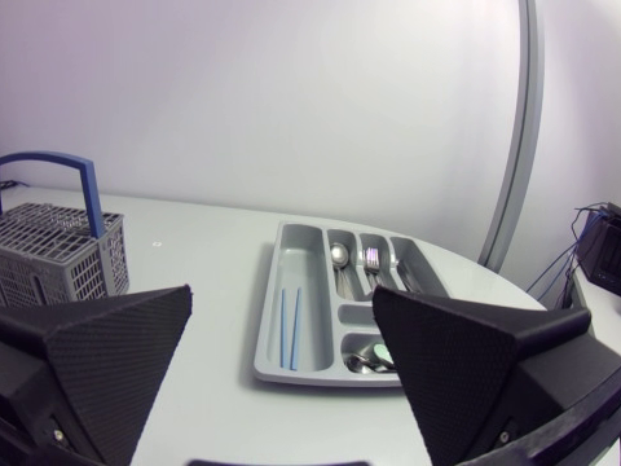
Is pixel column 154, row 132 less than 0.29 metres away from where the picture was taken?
Nope
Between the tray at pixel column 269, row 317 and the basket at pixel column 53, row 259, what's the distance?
~0.250 metres
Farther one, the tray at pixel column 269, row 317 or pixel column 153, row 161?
Pixel column 153, row 161
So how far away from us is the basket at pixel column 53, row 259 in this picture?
~0.207 metres
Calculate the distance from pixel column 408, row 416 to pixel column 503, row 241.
~0.540 metres
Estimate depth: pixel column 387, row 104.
~0.715 metres
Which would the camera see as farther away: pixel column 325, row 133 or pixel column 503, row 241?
Pixel column 325, row 133
